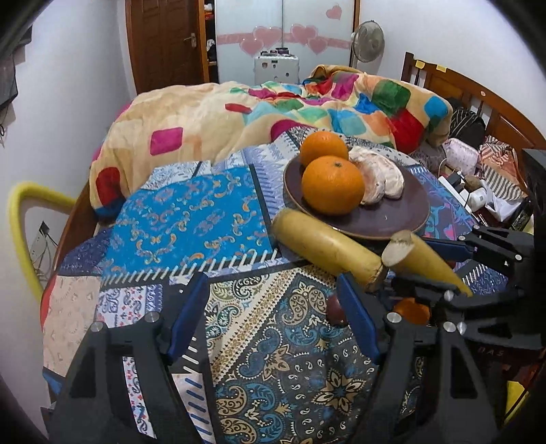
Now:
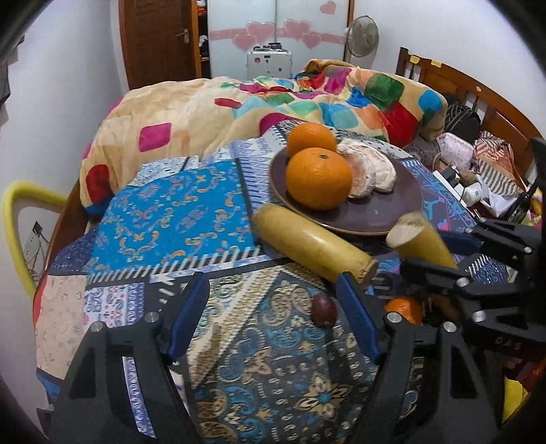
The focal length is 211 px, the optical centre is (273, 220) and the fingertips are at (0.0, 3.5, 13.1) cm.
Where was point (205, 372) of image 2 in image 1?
[226, 370]
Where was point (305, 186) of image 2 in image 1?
[319, 193]
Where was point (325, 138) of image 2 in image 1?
[336, 146]
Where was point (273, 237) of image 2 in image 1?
[291, 241]
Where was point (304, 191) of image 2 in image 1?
[318, 198]
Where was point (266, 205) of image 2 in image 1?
[284, 210]
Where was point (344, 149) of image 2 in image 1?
[355, 157]
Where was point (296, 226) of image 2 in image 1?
[313, 230]
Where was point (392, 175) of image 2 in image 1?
[400, 182]
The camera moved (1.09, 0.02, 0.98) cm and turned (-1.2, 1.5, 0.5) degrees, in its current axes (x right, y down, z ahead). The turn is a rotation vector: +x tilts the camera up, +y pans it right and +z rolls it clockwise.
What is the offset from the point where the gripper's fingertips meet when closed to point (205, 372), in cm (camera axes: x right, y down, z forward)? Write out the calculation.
Match in image 1: (226, 370)
Lens distortion: too large to triangulate
Estimated depth ≈ 11.4 cm
Right of the camera ≈ -4.8 cm
Down from the camera ≈ 10.7 cm
Offset = (right, down, depth) - fingertips = (-4.8, 10.7, 11.4) - (0.0, 3.5, 13.1) = (-4.8, 7.2, -1.7) cm
Is that point where the fingertips would close? no
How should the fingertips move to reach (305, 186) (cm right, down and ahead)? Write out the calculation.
Match in image 1: (319, 193)
Lens distortion: small
Without the rotation = (319, 193) rotated by (1.2, -1.5, -0.5) degrees = (313, 188)
Shift in x = 313 - 305 = 8 px, too small to triangulate
Estimated depth ≈ 18.5 cm
Right of the camera = (x - centre x) · depth / focal length = (305 - 273) · 18.5 / 211 = 2.8 cm
Down from the camera = (y - centre y) · depth / focal length = (186 - 220) · 18.5 / 211 = -3.0 cm
Offset = (right, down, depth) - fingertips = (2.8, -3.0, 18.5) - (0.0, 3.5, 13.1) = (2.8, -6.5, 5.4) cm
Is that point where the fingertips would close? no
